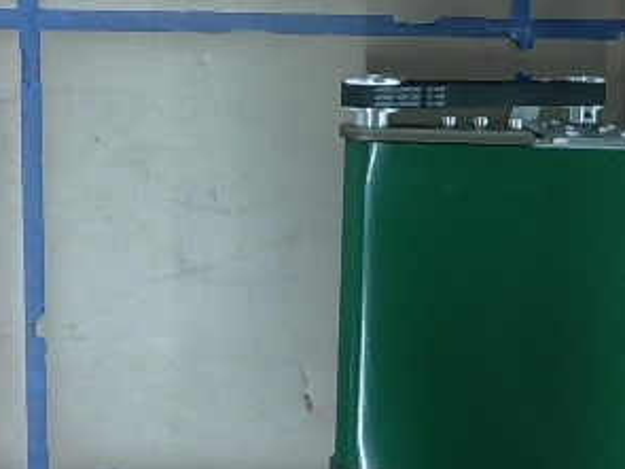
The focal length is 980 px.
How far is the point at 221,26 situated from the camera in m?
0.473

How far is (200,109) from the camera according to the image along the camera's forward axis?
1.583 ft

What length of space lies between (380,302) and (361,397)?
0.143 ft

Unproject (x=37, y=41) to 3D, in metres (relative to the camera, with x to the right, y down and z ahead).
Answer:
(-0.134, -0.094, 0.474)

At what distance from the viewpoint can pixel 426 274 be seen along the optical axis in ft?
1.391

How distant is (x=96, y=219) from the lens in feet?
1.626

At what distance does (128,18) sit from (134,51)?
17 mm

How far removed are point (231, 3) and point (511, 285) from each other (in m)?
0.188

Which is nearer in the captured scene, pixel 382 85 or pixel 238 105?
pixel 382 85

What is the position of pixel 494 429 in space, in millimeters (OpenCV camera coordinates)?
(80, 85, 440)

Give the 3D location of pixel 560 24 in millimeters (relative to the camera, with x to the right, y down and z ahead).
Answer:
(122, -103, 473)

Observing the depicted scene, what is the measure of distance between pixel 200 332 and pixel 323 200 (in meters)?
0.092

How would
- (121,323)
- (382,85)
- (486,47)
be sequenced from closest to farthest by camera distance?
1. (382,85)
2. (486,47)
3. (121,323)

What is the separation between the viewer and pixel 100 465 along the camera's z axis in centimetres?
52.7

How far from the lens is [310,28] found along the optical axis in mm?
473

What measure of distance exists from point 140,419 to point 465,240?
0.205 m

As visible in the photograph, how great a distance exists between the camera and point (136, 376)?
51.5cm

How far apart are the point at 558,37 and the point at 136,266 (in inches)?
9.42

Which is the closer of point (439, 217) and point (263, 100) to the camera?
point (439, 217)

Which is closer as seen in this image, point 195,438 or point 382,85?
point 382,85

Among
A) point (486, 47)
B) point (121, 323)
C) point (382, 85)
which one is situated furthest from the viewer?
point (121, 323)

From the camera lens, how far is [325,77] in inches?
18.85

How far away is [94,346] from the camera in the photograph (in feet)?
1.678
